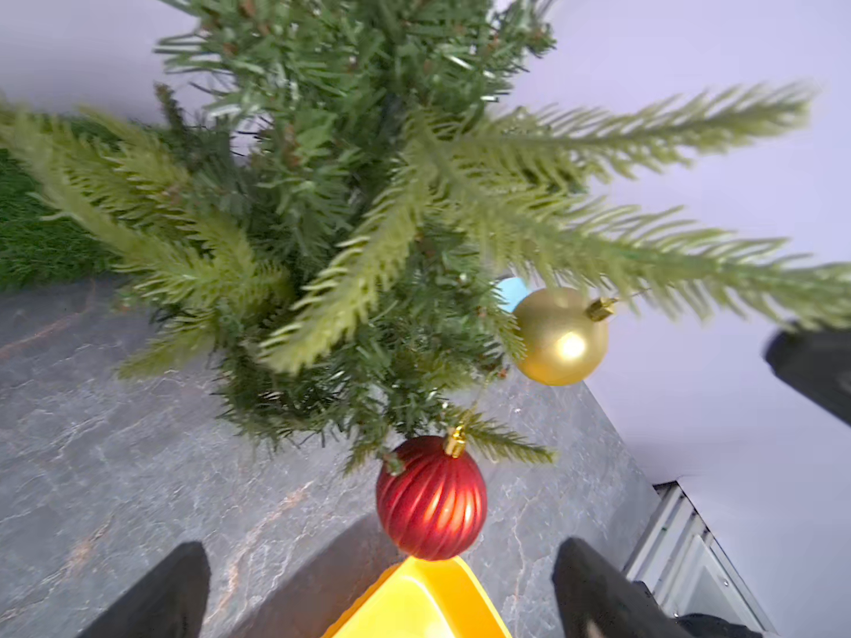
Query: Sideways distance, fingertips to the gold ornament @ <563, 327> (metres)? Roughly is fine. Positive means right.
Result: 0.11
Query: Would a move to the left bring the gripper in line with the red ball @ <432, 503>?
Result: no
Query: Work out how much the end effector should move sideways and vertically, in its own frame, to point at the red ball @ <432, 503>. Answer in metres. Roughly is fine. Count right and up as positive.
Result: [0.03, -0.05]
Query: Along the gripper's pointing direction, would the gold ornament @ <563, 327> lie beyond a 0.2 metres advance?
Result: no
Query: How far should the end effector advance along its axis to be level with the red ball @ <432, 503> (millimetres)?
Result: 64
